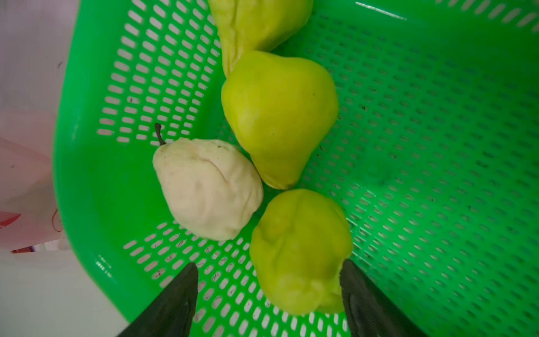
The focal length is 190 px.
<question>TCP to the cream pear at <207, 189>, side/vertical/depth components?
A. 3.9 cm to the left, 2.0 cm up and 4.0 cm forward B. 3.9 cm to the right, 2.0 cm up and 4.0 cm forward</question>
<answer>A</answer>
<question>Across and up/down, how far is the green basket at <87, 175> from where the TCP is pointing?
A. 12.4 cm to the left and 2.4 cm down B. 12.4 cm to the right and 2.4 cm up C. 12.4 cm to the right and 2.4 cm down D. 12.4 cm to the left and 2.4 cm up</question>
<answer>D</answer>
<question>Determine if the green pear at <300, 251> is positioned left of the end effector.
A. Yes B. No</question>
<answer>B</answer>
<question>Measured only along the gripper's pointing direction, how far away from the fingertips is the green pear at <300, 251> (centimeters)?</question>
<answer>1.2 cm</answer>
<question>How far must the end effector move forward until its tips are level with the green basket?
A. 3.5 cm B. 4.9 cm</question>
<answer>B</answer>
